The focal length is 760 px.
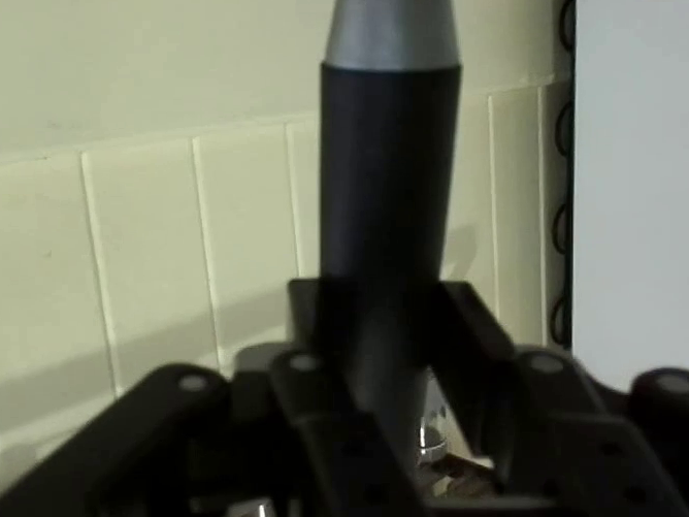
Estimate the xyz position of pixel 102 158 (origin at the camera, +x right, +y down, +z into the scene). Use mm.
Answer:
(-146, -61, 441)

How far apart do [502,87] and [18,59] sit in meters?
0.452

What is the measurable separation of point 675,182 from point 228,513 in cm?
60.6

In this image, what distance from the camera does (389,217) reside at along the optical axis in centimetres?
14.6

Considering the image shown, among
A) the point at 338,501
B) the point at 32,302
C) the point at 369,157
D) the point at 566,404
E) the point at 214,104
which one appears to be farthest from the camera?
the point at 214,104

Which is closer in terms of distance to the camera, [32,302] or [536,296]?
[32,302]

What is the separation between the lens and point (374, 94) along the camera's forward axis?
0.136 meters

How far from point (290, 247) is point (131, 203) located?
140mm

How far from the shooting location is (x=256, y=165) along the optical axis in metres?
0.530

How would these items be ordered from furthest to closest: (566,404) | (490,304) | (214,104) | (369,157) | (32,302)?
(490,304), (214,104), (32,302), (369,157), (566,404)

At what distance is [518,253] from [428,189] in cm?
65.2

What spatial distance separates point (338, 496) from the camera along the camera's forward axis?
0.292 ft

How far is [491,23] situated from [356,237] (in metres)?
0.584

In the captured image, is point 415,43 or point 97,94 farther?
point 97,94

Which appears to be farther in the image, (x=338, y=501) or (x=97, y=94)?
(x=97, y=94)

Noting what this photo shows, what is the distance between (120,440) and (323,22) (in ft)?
1.591

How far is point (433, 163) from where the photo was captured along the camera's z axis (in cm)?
14.4

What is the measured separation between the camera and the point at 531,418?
0.384ft

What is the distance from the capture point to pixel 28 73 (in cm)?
39.7

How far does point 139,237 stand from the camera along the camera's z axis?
47.0cm

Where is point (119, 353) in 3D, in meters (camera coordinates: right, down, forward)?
(-0.145, 0.061, 0.472)

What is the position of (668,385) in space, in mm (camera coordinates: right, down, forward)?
(50, 20, 128)

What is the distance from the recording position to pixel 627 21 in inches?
25.36
